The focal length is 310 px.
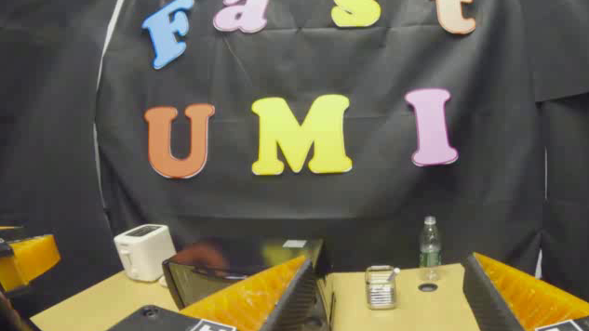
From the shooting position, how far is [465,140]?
0.920 metres

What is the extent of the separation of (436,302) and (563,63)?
974 mm

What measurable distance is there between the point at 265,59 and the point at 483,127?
882mm

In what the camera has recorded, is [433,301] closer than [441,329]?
No

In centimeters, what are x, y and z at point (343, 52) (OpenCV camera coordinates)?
(16.9, -48.9, 105.8)

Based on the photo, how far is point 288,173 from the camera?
107.2 centimetres

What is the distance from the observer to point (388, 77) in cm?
101.2

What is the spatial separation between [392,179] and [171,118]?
0.914 meters

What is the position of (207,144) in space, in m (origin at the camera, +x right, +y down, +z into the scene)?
(-0.343, -0.083, 1.121)

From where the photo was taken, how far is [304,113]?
1.078 metres

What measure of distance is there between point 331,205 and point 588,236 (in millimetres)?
889

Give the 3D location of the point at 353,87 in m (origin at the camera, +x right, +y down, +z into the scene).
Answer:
(0.207, -0.324, 1.048)

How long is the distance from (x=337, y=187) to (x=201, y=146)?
0.548m

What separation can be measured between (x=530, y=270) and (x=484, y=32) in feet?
3.654

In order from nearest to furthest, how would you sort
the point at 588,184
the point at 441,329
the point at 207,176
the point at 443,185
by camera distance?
the point at 441,329 → the point at 588,184 → the point at 443,185 → the point at 207,176

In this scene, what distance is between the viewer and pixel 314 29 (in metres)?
1.083

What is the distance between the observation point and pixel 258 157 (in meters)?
1.094

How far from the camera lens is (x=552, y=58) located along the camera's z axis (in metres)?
0.696

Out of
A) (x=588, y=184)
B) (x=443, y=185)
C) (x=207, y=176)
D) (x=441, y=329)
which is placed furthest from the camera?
(x=207, y=176)

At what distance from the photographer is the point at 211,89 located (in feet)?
3.699

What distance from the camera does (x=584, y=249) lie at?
570 mm

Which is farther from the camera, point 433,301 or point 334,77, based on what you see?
point 334,77
